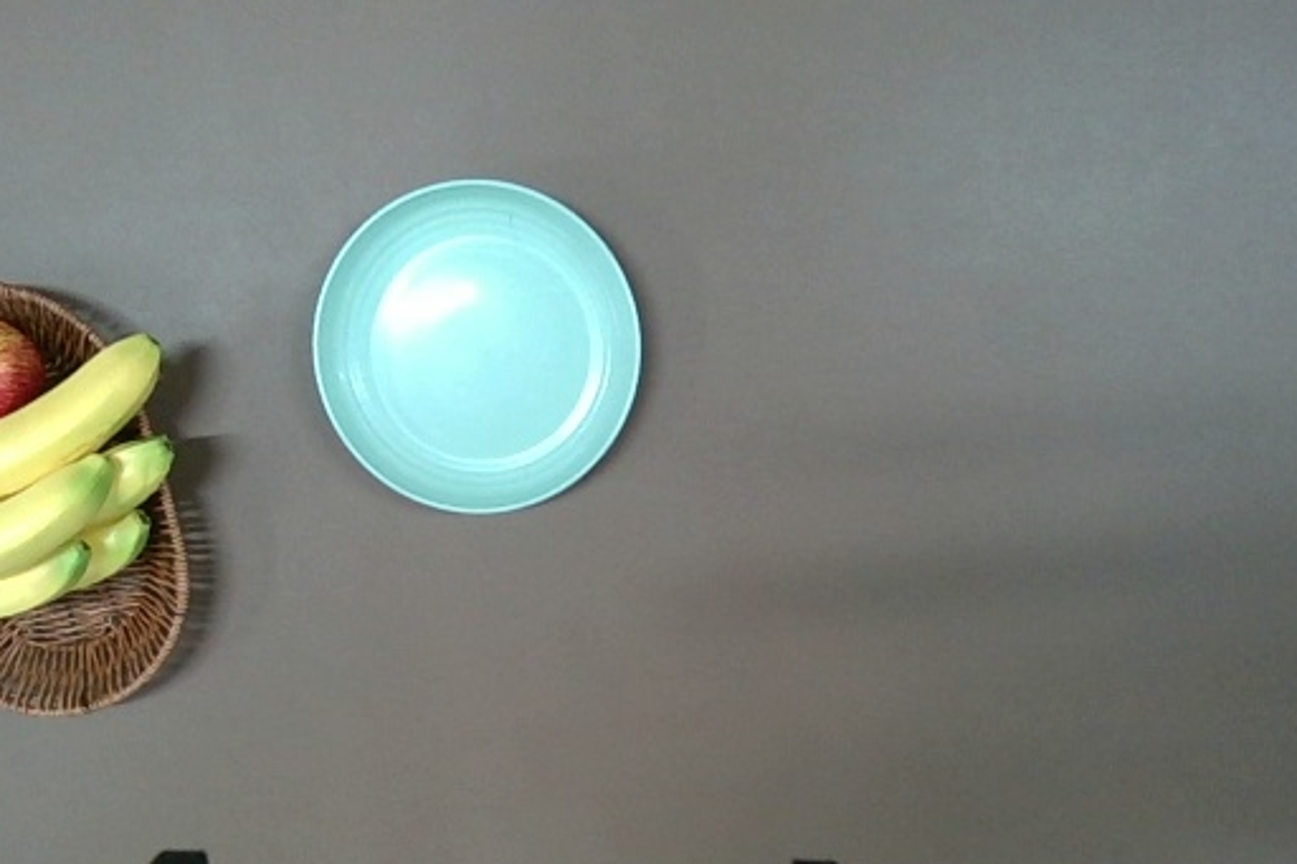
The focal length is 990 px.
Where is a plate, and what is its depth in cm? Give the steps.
Location: (480, 317)
Edges: (477, 181), (477, 513)
Apparent size = 513 - 181 = 332 px
True size: about 19.9 cm
Depth = focal length * true size / apparent size = 990 * 19.9 / 332 = 59.3 cm
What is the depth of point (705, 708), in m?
0.665
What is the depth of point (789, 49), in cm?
57.4
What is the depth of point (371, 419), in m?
0.615
